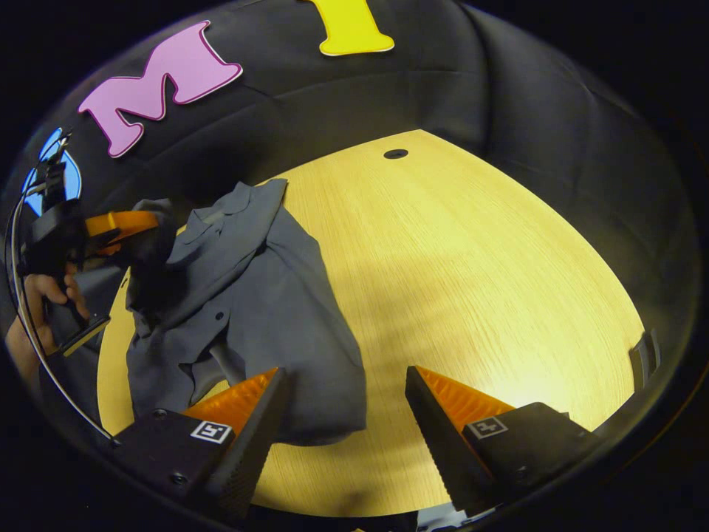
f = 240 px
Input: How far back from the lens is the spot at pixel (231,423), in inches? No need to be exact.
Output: Approximately 3 in.
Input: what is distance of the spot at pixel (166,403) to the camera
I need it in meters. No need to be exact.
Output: Approximately 0.19 m.
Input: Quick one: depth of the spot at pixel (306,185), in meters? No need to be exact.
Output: Approximately 0.47 m.
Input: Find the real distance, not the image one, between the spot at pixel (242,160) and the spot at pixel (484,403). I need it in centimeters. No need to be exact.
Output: Approximately 63 cm.
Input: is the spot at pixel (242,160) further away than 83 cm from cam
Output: No.
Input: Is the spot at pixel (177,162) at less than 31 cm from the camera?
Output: No.
